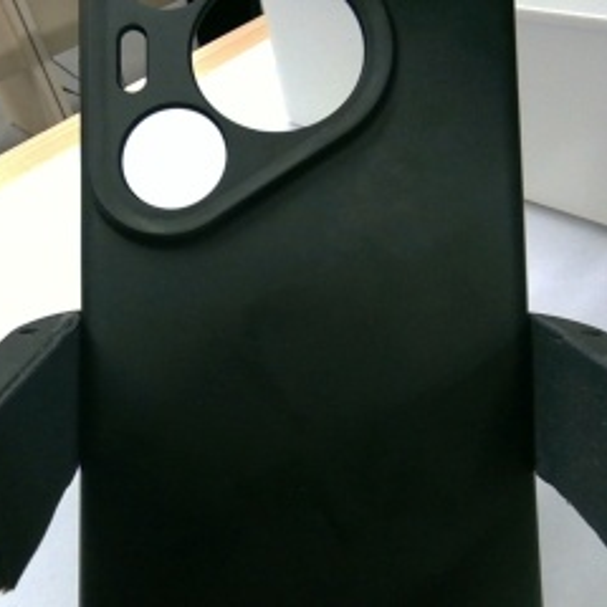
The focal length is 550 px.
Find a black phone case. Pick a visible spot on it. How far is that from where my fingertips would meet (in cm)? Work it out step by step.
Where the fingertips would meet: at (302, 340), depth: about 11.4 cm
Black phone case: at (309, 474), depth: about 8.7 cm
Ahead = object depth - fingertip depth = 8.7 - 11.4 = -2.7 cm
Right of the fingertips: about -0.1 cm
Down from the fingertips: about 1.9 cm
Total distance = sqrt(ahead^2 + right^2 + down^2) = sqrt((-2.7)^2 + (-0.1)^2 + 1.9^2) = 3.3 cm
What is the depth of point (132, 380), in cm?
8.6
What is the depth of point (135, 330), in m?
0.084
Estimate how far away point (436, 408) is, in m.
0.085
